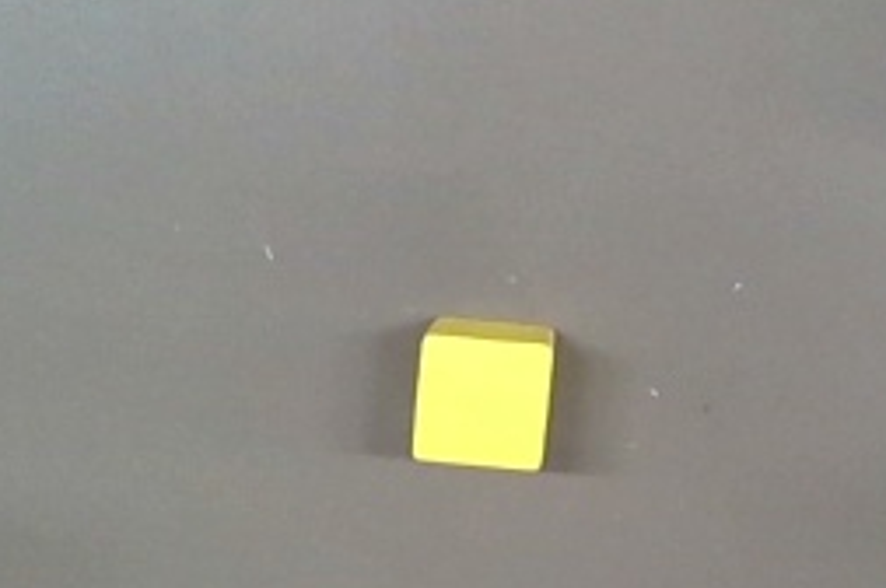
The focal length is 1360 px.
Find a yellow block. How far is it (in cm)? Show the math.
Position in the image: (488, 372)
Opposite edges: (476, 463), (490, 324)
Size in pixels = sqrt((490 - 476)**2 + (463 - 324)**2) = 140 px
True size ~ 5.3 cm
Distance = focal length * true size / size in pixels = 1360 * 5.3 / 140 = 51.5 cm
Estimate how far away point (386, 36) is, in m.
0.55
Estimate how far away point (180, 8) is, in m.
0.55
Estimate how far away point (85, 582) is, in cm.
57.7
